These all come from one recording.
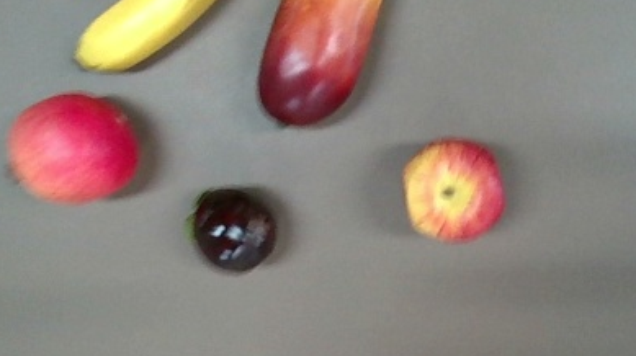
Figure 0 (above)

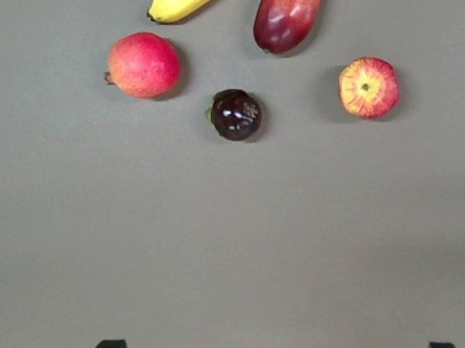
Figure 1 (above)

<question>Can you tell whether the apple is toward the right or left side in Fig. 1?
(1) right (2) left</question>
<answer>1</answer>
